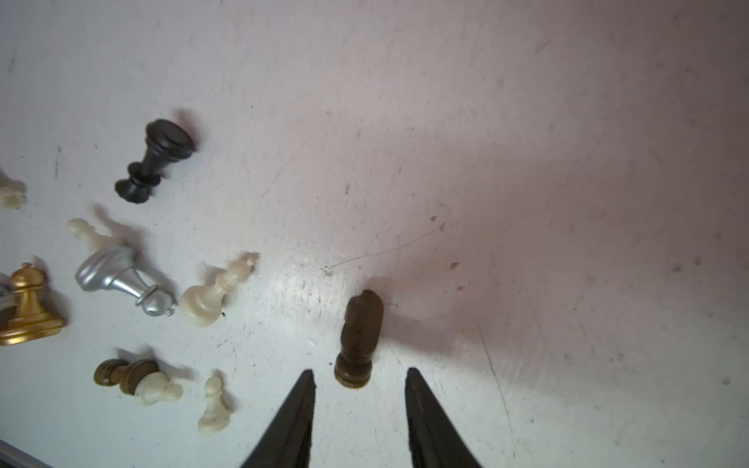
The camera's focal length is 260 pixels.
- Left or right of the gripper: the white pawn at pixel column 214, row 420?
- left
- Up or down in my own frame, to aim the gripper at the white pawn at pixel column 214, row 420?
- down
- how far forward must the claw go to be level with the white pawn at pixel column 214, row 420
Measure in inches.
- 0.9 in
